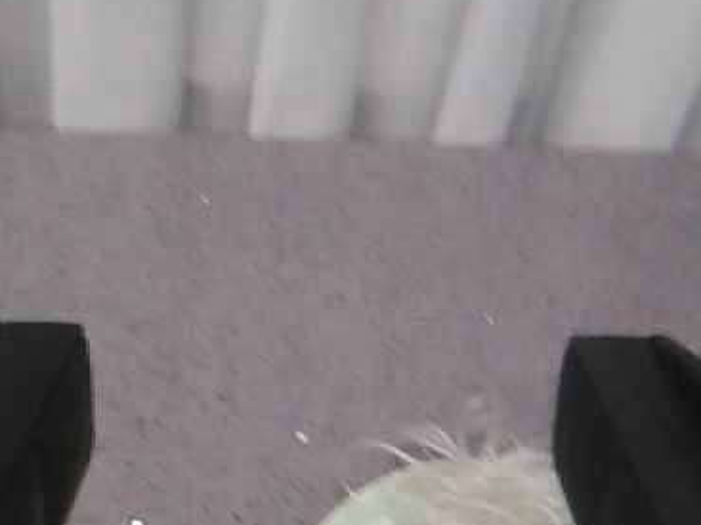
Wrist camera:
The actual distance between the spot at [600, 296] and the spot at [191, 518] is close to 29.0 cm.
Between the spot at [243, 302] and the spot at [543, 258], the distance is 20.0 cm.
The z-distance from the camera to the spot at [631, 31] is 63.2 cm.
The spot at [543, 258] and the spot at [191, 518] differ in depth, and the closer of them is the spot at [191, 518].
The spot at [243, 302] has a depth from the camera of 54.2 cm.
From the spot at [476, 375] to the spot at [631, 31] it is 27.4 cm.
